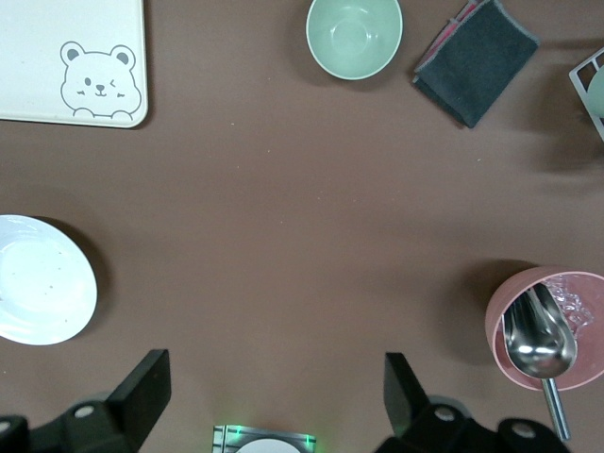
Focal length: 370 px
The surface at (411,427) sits ten centimetres from the camera.
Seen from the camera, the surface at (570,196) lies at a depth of fifty-six centimetres.
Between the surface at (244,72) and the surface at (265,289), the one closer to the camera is the surface at (244,72).
